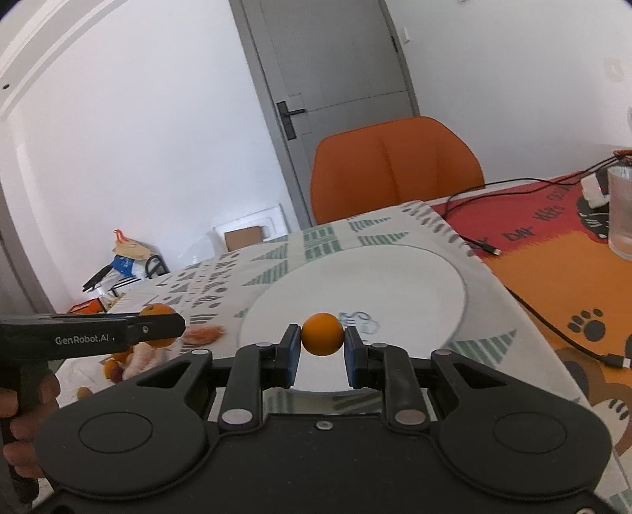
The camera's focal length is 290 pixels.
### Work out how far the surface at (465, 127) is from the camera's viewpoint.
109.3cm

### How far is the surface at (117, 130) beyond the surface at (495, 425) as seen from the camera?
142.4cm

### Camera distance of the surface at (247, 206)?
174.8cm

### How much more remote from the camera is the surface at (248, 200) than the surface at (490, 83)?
96.0cm

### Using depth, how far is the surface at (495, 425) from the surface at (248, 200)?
180.5cm

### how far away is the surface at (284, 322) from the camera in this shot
29.2cm

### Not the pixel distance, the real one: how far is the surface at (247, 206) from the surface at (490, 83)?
146.6cm

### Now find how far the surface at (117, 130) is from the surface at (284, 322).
202.0cm

